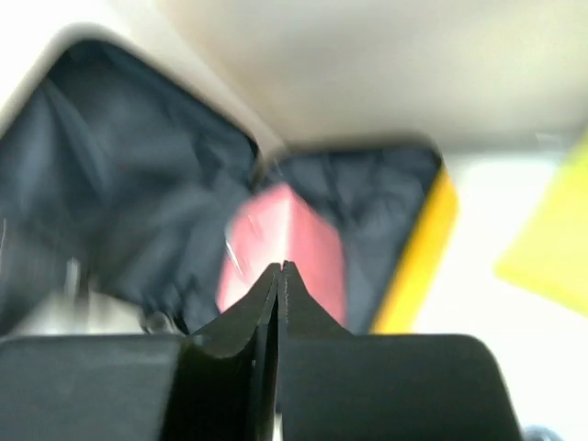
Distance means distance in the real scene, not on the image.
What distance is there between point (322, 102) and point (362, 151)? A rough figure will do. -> 20 cm.
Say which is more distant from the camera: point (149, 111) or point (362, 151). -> Point (149, 111).
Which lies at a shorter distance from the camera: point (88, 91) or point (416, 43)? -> Point (416, 43).
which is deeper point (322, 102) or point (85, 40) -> Point (322, 102).
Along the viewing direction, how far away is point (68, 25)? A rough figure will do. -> 61 cm.
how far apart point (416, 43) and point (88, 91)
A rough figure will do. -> 56 cm.
